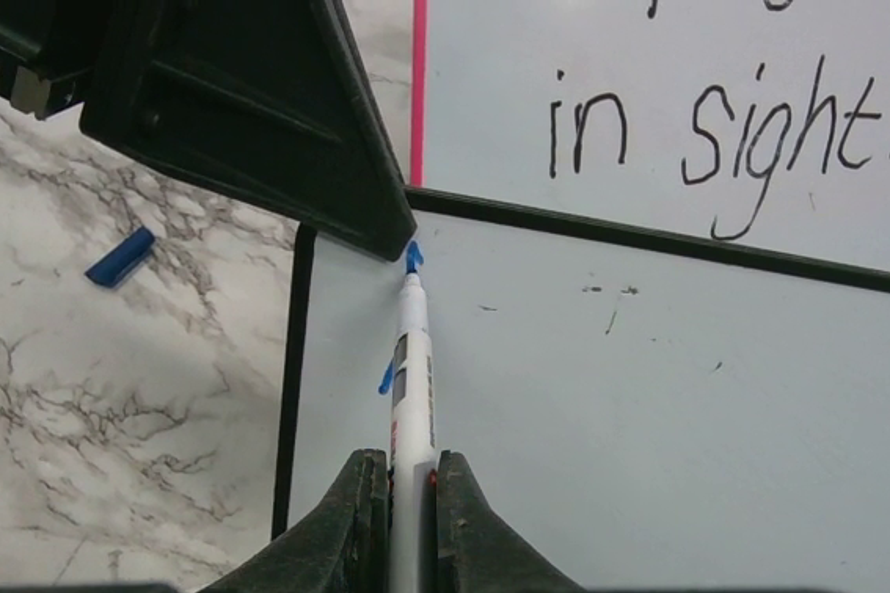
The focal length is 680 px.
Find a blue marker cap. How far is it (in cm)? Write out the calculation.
Position in the image: (110, 270)
Endpoints: (97, 283), (150, 232)
Size in pixels = sqrt((150 - 97)^2 + (283 - 232)^2) = 74 px
True size ≈ 4.1 cm
Depth = focal length * true size / size in pixels = 680 * 4.1 / 74 = 37.7 cm
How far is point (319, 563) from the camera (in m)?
0.085
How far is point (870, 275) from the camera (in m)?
0.211
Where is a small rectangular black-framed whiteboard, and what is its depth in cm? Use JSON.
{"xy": [738, 416], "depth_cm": 23.5}
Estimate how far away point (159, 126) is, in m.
0.166
